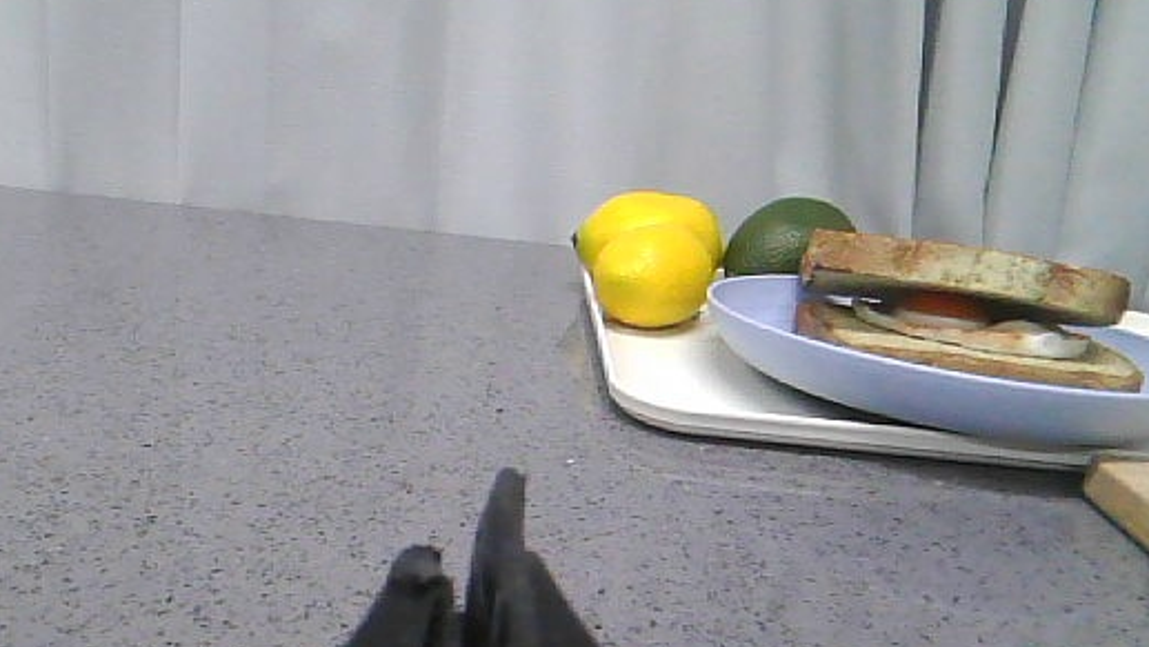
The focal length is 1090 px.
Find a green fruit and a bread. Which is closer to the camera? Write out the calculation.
Green fruit: pixel (772, 239), depth ≈ 63.1 cm
Bread: pixel (850, 263), depth ≈ 49.8 cm
Comparison: 49.8 < 63.1
Closer: bread
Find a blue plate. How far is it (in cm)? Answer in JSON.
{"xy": [994, 407], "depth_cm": 42.8}
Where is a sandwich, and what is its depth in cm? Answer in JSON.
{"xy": [963, 307], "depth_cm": 50.4}
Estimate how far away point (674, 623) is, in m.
0.319
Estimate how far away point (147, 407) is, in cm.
42.7
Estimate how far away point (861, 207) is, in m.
0.781
